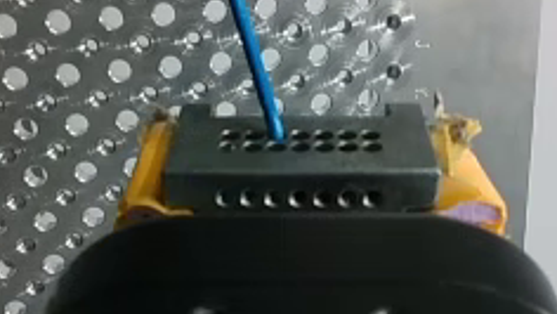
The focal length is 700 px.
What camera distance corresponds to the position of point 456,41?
29.7 centimetres

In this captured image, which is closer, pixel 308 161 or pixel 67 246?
pixel 308 161

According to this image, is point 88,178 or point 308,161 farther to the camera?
point 88,178

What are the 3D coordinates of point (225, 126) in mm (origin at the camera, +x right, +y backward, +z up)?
(-9, -120, 5)

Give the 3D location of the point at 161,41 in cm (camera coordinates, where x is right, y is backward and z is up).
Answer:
(-4.6, -28.3, 4.5)

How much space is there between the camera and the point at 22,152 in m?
0.29

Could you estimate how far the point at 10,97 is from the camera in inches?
11.10

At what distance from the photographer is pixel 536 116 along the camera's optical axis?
31.6 cm

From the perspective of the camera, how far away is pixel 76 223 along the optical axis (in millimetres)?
300

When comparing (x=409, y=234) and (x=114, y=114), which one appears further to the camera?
(x=114, y=114)

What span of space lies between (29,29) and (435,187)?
0.695 feet

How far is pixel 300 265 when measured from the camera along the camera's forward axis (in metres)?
0.07

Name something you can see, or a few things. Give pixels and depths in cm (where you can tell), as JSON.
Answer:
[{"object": "blue cable", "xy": [244, 29]}, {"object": "dark connector", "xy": [298, 159], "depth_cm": 11.1}]

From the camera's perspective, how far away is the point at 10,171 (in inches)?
11.43

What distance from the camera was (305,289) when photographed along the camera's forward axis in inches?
2.78

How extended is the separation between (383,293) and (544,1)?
0.863ft

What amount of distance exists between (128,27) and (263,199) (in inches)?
7.35

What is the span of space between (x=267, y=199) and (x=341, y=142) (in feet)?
0.05
